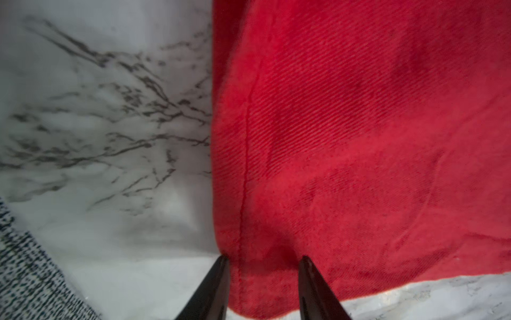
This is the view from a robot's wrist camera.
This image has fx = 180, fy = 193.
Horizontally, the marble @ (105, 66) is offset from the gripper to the left.
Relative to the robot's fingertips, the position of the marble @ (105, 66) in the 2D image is higher.
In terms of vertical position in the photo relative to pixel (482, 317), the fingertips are further up.
